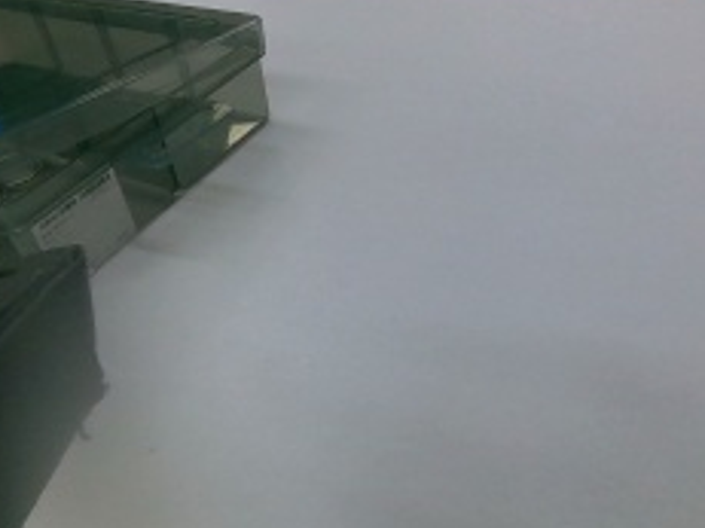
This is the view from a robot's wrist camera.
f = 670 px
Question: Need the farther of the spot at pixel (212,321) and the spot at pixel (267,431) from the camera.
Answer: My answer is the spot at pixel (212,321).

Question: From the camera, how far is the spot at pixel (196,441)? Roughly is fine.
Answer: Estimated at 18 cm.

Question: What depth would a depth sensor at the camera report for the spot at pixel (410,141)? Roughly is fine.
Answer: Approximately 27 cm.

Question: Tell me how far into the scene the spot at pixel (13,343) sits, measured from the camera. Roughly is fine.
Answer: Maybe 7 cm.

Question: Depth to the spot at pixel (697,28), please. Roughly is fine.
Answer: The spot at pixel (697,28) sits about 32 cm away.

Question: In this picture, how far from the camera is the spot at pixel (444,245)? Roughly is fine.
Answer: Estimated at 23 cm.

